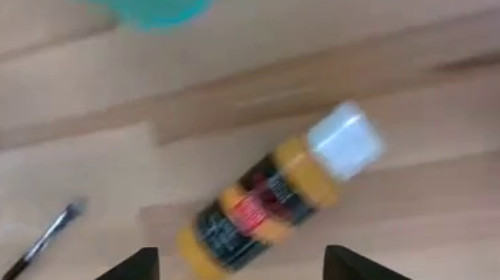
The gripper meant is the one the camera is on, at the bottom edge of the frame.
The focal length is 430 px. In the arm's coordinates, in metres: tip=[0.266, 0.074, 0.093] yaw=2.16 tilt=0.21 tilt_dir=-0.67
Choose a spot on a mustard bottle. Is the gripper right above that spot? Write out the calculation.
Mustard bottle: pixel (287, 187)
Going straight down, the gripper lands at: (273, 167)
Offset right in the picture ≈ 0.006 m
Offset up in the picture ≈ -0.007 m
Picture right, in the arm's axes = (cos(yaw), sin(yaw)) = (cos(2.16), sin(2.16)) = (-0.556, 0.831)
Picture up, in the arm's axes = (-sin(yaw), cos(yaw)) = (-0.831, -0.556)
Move = offset right × picture right + offset up × picture up = 0.006 × (-0.556, 0.831) + (-0.007) × (-0.831, -0.556) = (0.002, 0.009) m
Target = tip + move = (0.266, 0.074) + (0.002, 0.009) = (0.268, 0.083) m
Distance to move = √(0.002² + 0.009²) = 0.009 m
Lined up (within 0.02 m)? 0.009 < 0.02, so yes
